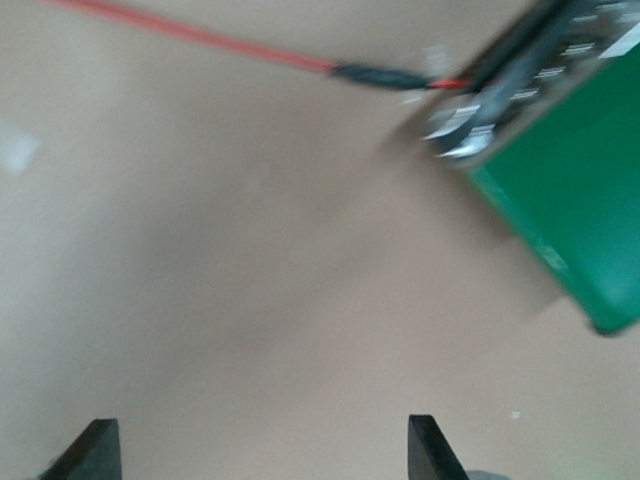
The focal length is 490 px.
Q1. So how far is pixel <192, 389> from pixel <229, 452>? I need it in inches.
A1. 3.1 in.

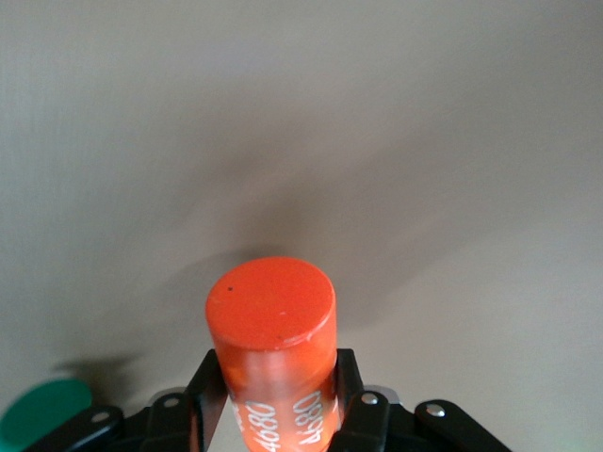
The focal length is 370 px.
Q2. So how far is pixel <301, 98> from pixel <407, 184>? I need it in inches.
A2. 2.5 in.

